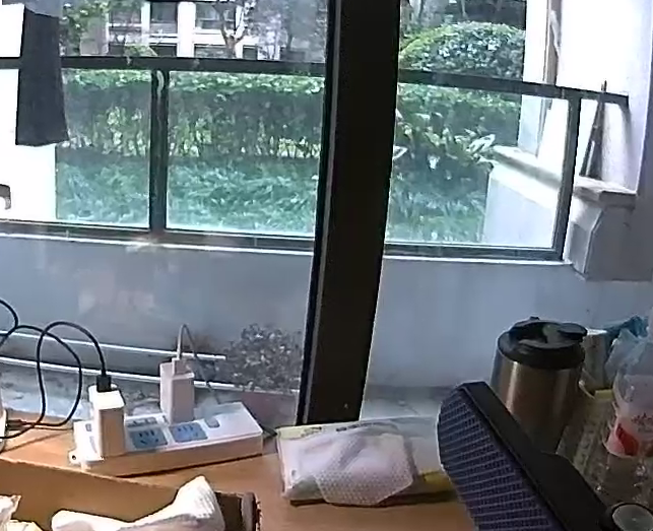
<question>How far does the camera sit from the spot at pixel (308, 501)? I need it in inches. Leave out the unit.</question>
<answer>22.6</answer>
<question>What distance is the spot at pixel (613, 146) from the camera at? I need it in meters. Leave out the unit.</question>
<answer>2.161</answer>
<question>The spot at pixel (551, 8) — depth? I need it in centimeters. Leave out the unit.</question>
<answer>202.5</answer>
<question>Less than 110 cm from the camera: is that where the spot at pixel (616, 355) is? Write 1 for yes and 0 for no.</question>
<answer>1</answer>
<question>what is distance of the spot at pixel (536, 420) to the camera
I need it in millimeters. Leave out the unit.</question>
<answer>564</answer>
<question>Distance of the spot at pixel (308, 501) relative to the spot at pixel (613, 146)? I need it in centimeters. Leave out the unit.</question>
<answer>204.0</answer>
